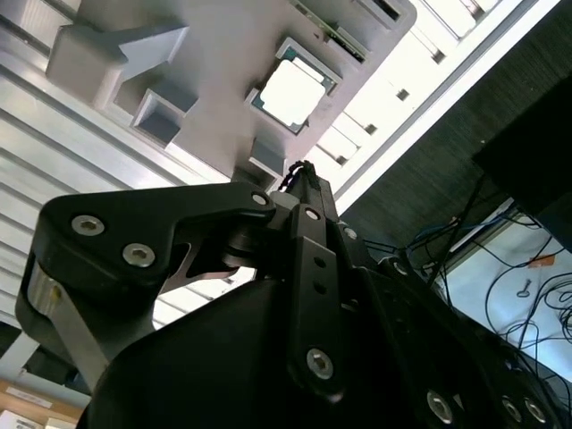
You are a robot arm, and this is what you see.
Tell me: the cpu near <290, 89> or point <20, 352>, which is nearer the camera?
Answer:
cpu near <290, 89>
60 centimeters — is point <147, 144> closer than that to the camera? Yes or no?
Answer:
Yes
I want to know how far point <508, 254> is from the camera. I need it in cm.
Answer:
125.8
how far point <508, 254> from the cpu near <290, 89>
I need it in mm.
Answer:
1281
